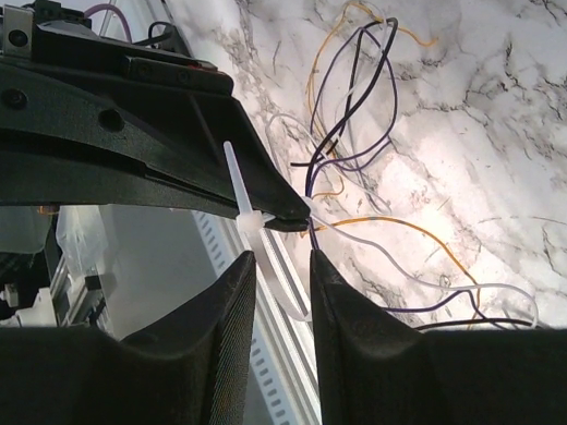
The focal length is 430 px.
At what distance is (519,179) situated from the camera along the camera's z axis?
0.828ft

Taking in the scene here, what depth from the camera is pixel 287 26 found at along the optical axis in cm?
39.7

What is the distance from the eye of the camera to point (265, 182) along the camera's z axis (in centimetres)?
16.9

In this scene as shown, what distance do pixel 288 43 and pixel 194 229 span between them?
260mm

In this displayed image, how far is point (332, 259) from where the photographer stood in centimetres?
36.9

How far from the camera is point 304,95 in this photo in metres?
0.384

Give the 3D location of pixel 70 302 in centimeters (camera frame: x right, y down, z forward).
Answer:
(-42.7, 18.0, 86.1)

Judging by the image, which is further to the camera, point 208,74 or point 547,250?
point 547,250

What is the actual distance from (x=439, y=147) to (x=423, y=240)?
0.066 meters

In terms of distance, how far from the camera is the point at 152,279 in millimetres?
642

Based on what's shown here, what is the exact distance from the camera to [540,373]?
31 mm

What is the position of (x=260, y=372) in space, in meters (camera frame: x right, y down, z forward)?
(-0.025, 0.168, 0.451)

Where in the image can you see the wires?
(353,86)

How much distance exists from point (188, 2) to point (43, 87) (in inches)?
17.15

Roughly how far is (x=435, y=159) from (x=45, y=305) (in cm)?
94.6

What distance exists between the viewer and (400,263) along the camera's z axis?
1.041 ft

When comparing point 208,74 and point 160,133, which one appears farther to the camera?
point 208,74

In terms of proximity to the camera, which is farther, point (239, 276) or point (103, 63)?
point (103, 63)
